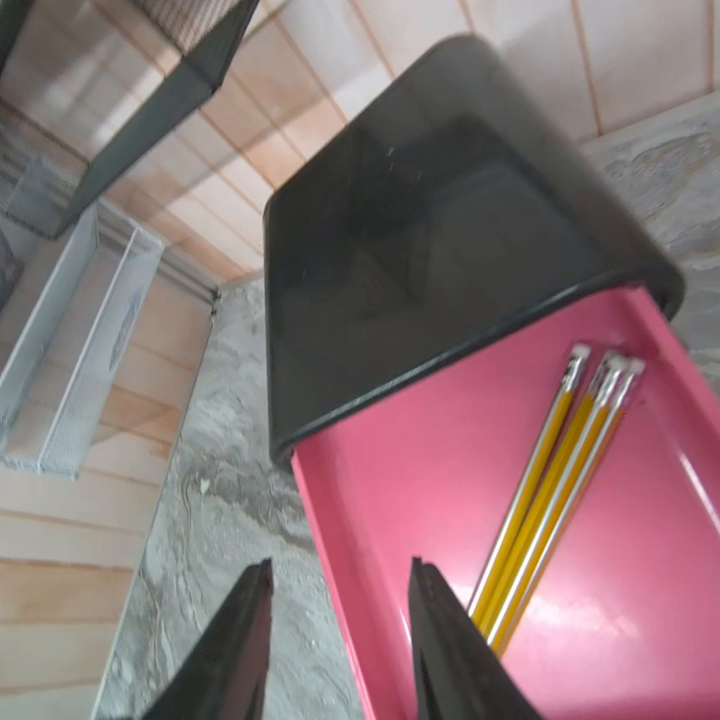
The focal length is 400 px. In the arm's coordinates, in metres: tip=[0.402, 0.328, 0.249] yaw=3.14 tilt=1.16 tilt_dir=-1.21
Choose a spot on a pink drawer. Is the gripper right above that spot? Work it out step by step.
Pink drawer: at (694, 499)
Where the gripper would land: (526, 606)
Offset right in the picture ≈ 0.072 m
Offset up in the picture ≈ 0.032 m
Picture right, in the arm's axes = (cos(yaw), sin(yaw)) = (cos(3.14), sin(3.14)) = (-1.000, 0.002)
Picture up, in the arm's axes = (-sin(yaw), cos(yaw)) = (-0.002, -1.000)
Move = offset right * picture right + offset up * picture up = 0.072 * (-1.000, 0.002) + 0.032 * (-0.002, -1.000) = (-0.072, -0.032) m
Goal = tip + move = (0.402, 0.328) + (-0.072, -0.032) = (0.330, 0.296) m
Distance to move = sqrt((-0.072)^2 + (-0.032)^2) = 0.079 m
Lined up (within 0.02 m)? 0.079 >= 0.02, so no
